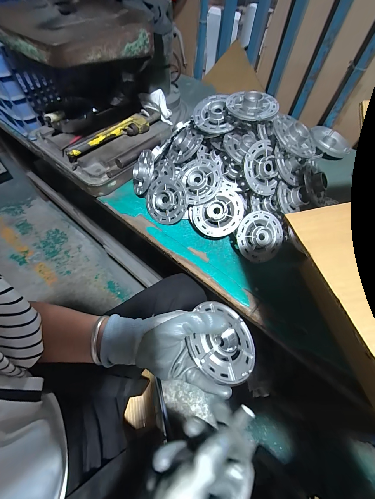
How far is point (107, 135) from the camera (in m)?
0.568
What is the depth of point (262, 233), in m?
0.462
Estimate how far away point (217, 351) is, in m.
0.300
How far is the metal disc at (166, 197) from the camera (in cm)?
50.9
